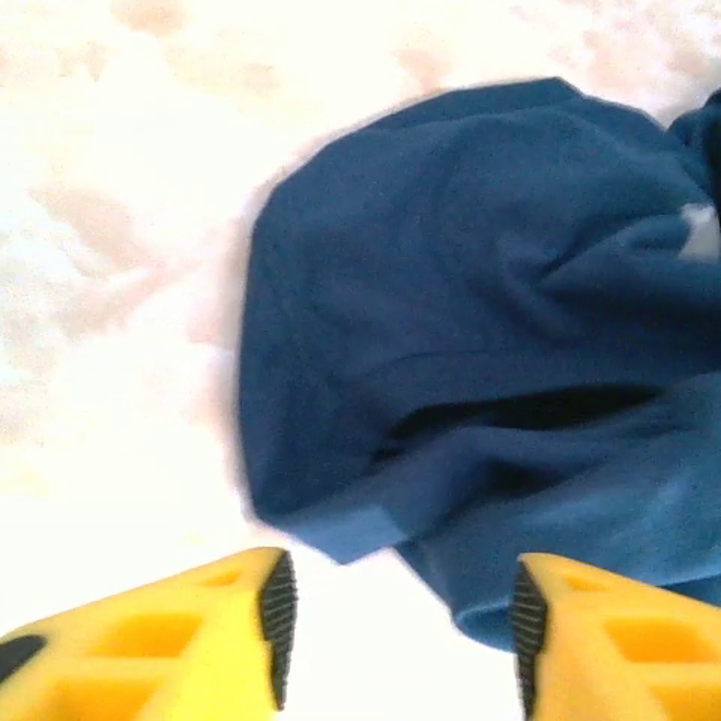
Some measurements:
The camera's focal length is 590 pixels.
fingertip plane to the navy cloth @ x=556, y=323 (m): 0.164
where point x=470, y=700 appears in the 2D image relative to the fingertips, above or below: below
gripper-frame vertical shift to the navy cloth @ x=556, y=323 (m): down 0.022
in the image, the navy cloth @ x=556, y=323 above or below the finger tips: above
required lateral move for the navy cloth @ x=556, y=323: right
